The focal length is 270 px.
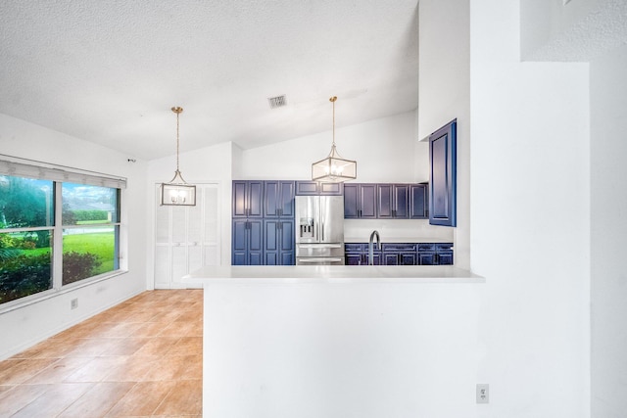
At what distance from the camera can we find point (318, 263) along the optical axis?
14.7ft

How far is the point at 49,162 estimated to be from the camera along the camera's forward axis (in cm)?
308

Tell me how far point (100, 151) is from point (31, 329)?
7.52 ft

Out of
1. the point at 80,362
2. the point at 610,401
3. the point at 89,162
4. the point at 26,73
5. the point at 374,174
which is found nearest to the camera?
the point at 610,401

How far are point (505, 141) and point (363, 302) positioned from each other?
124cm

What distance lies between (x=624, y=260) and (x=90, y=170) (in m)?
5.17

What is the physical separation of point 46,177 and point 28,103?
95 cm

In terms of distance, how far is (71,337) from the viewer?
10.0ft

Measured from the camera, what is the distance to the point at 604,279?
4.95ft

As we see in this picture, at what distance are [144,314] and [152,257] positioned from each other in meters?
1.43

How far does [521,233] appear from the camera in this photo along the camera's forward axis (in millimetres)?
1585

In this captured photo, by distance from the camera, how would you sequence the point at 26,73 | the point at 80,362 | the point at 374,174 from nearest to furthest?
the point at 26,73 → the point at 80,362 → the point at 374,174

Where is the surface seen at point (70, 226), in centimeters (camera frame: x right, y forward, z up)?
(-308, 347, -22)

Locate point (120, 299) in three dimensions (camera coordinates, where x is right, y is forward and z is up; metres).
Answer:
(-3.00, 4.28, -1.40)

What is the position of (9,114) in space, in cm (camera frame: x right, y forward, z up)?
(-289, 261, 90)

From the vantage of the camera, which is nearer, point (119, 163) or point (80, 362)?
point (80, 362)

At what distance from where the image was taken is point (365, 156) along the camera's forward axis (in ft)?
17.7

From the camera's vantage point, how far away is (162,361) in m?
2.54

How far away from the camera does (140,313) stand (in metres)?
3.79

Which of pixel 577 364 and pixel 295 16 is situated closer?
pixel 577 364

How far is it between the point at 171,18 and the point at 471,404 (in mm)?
3055

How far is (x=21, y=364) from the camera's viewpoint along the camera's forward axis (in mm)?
2496

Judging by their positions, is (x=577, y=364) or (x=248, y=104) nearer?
(x=577, y=364)
